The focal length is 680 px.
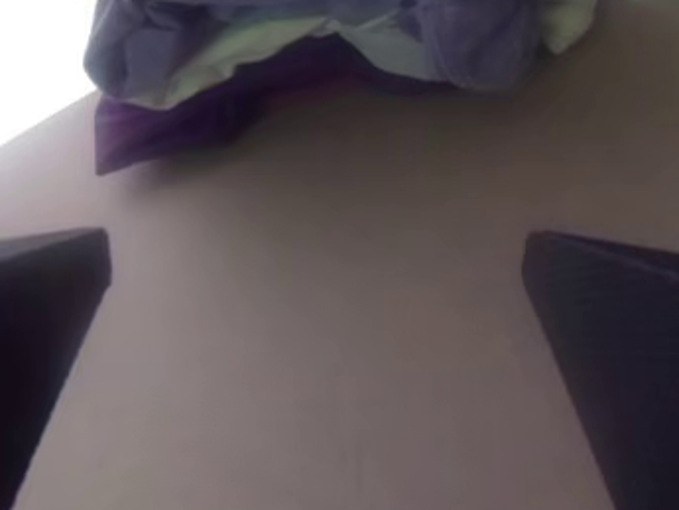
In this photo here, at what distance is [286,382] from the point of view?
0.24m

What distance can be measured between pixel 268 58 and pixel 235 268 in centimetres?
11.2

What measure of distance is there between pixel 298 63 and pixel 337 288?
0.14 meters

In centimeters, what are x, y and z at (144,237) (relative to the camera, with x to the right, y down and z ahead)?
(-10.0, -0.7, 34.1)

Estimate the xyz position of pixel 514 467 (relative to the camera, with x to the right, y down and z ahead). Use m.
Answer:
(0.050, 0.064, 0.187)

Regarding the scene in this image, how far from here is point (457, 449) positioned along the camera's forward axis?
0.20m

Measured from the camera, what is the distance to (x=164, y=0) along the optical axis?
285 mm

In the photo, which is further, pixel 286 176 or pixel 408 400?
pixel 286 176

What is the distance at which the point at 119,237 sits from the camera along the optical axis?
1.146 feet

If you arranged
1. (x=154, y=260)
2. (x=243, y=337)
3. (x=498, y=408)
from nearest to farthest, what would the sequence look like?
(x=498, y=408) < (x=243, y=337) < (x=154, y=260)

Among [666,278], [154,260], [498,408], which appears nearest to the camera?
[666,278]

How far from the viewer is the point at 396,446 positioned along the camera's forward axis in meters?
0.21

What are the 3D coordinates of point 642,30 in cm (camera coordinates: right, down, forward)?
(15.4, -10.5, 30.2)

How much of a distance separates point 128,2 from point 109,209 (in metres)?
0.13

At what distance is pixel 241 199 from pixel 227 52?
7.3 cm

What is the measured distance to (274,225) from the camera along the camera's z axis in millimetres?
311

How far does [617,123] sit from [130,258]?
0.782ft

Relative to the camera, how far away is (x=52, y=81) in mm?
645

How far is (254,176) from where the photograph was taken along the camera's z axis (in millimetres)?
343

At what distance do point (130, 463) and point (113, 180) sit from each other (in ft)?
0.70

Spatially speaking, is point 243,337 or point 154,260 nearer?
point 243,337

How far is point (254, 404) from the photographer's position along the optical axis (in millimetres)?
240

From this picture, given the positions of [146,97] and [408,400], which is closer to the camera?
[408,400]
